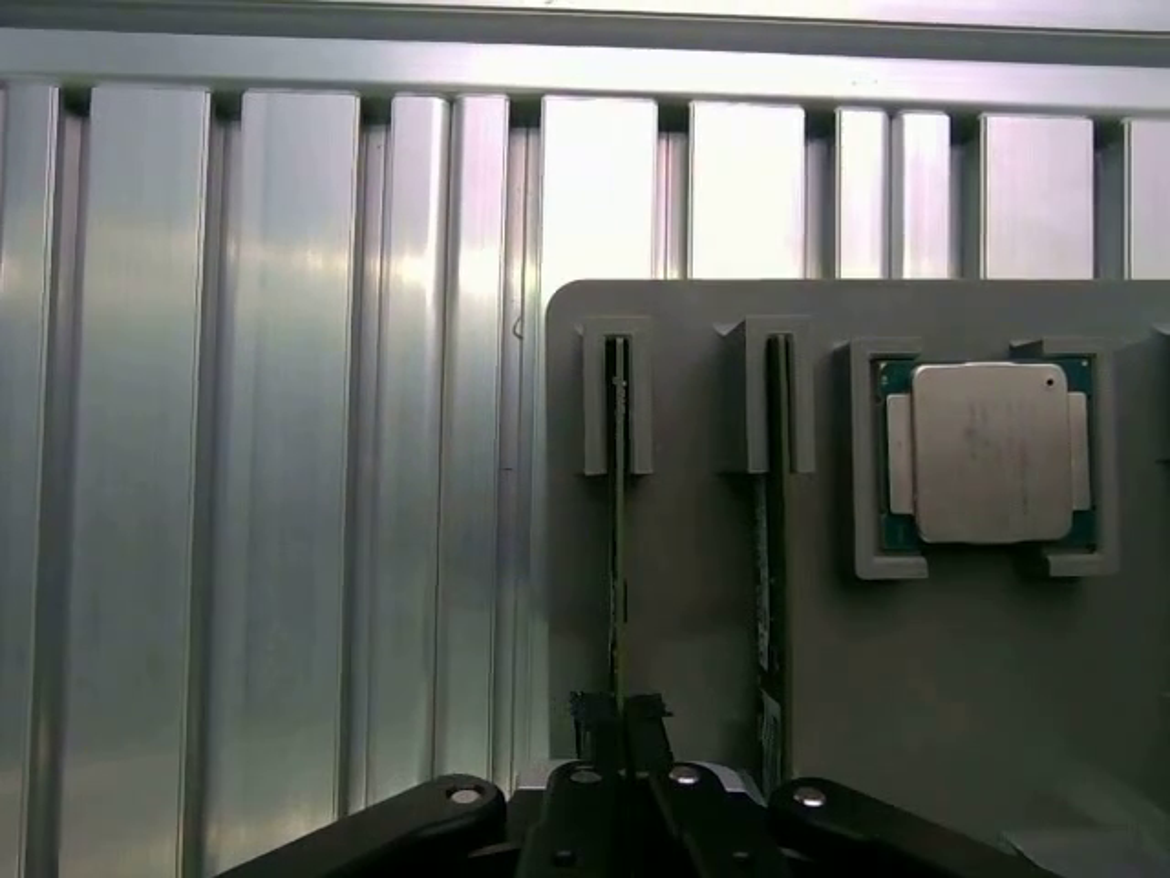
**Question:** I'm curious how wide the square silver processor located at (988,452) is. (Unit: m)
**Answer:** roughly 0.038m

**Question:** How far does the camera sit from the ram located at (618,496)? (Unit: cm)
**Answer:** roughly 16.2cm

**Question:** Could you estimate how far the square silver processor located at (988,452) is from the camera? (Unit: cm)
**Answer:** roughly 17.0cm

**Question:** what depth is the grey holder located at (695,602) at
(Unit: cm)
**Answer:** roughly 18.0cm

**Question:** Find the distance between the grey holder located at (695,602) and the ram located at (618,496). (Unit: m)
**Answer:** roughly 0.039m

